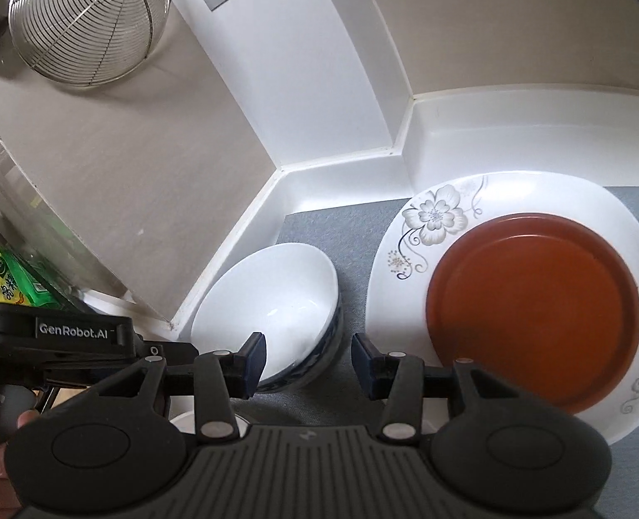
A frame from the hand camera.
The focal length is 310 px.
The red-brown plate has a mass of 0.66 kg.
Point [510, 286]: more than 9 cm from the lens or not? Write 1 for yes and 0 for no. 1
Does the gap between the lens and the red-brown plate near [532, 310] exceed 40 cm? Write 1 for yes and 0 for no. 0
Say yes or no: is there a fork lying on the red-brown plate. No, there is no fork on the red-brown plate.
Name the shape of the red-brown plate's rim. Round
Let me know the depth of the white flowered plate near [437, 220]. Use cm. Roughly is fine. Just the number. 24
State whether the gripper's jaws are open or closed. The gripper's jaws are open.
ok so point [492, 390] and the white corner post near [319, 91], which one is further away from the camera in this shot white corner post near [319, 91]
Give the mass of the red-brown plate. The red-brown plate has a mass of 0.66 kg.
